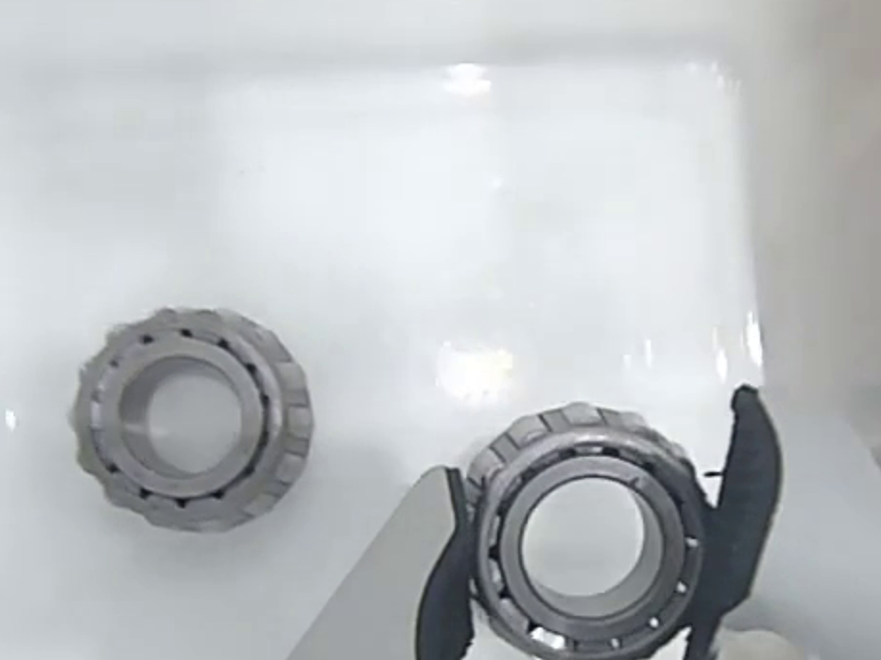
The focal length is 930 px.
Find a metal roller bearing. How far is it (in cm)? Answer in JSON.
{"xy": [229, 350], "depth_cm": 14.8}
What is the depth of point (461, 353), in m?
0.168
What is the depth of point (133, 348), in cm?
14.6
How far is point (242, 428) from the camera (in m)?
0.147
